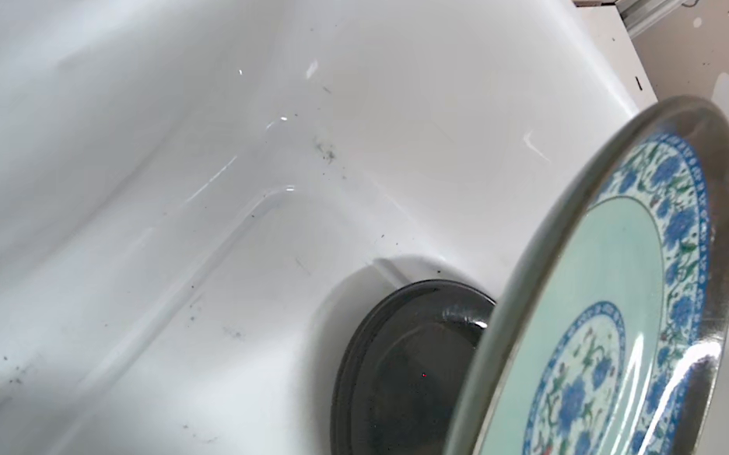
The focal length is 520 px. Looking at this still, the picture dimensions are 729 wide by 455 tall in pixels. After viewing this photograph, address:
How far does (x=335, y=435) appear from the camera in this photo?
0.773 feet

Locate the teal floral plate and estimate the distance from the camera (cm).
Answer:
[598,378], 14.1 cm

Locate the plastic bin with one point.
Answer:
(91, 120)

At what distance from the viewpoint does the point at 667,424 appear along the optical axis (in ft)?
0.538

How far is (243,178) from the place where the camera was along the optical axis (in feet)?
0.884

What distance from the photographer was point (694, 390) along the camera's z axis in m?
0.167

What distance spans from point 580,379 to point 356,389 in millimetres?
131

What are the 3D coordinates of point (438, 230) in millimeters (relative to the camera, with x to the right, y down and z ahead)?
(46, 2, 312)

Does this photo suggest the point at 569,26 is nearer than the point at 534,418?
No

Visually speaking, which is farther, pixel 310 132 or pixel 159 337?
pixel 310 132

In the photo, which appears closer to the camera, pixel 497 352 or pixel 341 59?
pixel 497 352

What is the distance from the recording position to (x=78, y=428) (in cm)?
20.5

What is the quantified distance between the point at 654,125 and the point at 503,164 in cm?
15.5

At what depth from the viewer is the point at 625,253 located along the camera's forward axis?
13.2 centimetres

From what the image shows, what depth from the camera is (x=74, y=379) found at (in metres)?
0.209

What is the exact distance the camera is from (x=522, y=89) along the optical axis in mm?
231

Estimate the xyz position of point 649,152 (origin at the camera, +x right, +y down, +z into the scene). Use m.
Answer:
(0.068, -0.017, 0.117)

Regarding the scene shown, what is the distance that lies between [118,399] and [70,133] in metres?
0.124

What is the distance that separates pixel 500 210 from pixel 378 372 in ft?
0.343
